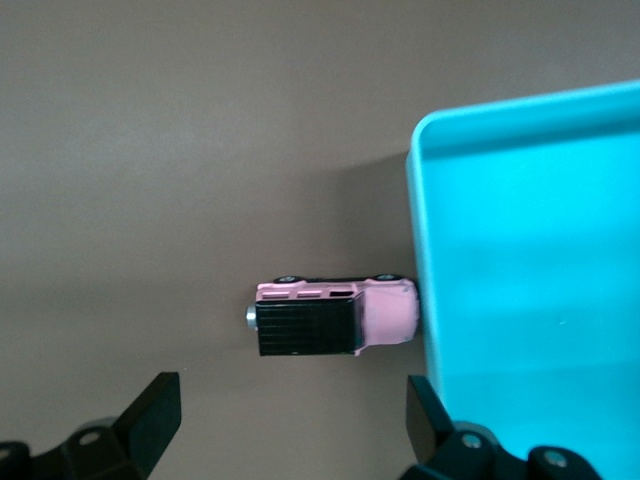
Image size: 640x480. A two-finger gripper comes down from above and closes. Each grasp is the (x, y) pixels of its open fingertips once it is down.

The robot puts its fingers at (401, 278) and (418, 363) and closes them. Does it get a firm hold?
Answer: No

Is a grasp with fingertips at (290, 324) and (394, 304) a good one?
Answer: No

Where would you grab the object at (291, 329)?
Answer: [[327, 258], [336, 365]]

